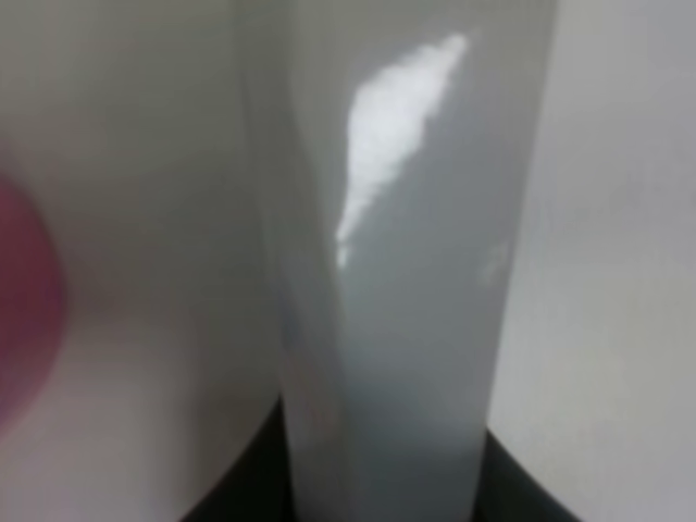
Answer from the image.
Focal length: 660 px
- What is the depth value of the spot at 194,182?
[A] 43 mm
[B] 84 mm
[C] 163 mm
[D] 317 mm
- C
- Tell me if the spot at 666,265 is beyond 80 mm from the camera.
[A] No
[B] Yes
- B
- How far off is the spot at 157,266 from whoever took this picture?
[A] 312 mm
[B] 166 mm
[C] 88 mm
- B
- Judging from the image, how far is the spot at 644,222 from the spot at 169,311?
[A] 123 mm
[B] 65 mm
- A
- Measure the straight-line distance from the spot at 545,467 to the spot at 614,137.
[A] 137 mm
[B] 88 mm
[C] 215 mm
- B
